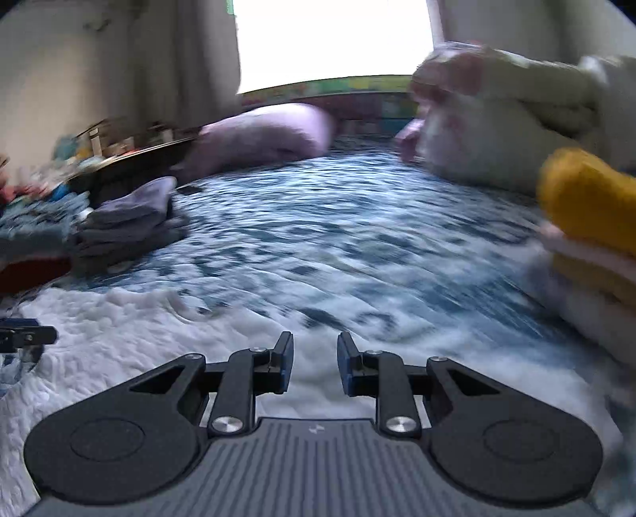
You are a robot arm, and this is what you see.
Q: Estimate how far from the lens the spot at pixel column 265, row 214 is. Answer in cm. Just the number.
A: 56.5
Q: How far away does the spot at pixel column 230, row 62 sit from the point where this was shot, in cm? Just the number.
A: 145.5
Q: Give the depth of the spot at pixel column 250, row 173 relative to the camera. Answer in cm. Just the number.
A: 105.9
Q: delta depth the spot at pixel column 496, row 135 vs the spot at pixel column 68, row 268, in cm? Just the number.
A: 7.4
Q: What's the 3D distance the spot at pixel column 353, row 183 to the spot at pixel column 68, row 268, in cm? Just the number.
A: 71.7
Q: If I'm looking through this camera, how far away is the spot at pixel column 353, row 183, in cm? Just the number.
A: 75.1
